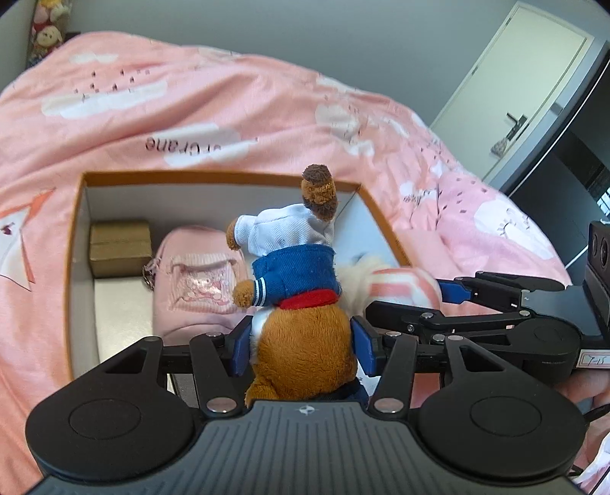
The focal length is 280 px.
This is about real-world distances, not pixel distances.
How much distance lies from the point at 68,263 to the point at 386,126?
106.1 cm

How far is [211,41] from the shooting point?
4.444 feet

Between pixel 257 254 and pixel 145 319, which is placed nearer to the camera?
pixel 257 254

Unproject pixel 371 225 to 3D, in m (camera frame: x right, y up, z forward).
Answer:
(0.075, 0.034, 0.321)

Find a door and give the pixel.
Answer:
[526,80]

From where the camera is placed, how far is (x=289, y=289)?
0.426 ft

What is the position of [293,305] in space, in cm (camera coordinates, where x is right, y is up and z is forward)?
(-0.6, -2.4, 12.9)

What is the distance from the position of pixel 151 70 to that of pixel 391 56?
6.396ft

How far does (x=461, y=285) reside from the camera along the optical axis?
0.200 meters

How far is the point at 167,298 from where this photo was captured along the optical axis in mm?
202

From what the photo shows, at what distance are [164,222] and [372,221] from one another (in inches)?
8.85

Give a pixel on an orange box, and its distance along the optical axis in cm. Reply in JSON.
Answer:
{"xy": [221, 176], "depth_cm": 24.1}

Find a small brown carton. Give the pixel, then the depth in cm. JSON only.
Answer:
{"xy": [119, 248], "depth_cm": 20.7}

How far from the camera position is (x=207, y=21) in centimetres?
123.6

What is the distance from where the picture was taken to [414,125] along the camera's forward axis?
118.6cm

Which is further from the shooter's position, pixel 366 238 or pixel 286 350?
pixel 366 238

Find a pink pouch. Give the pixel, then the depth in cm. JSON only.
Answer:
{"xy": [198, 274], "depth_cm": 23.3}

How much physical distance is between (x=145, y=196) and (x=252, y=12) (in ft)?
5.928

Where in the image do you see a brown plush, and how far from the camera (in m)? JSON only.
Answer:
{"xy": [297, 274], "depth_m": 0.132}

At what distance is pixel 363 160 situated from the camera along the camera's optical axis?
23.85 inches

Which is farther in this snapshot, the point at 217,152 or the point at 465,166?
the point at 465,166

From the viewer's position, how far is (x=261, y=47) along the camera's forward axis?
148.6 centimetres
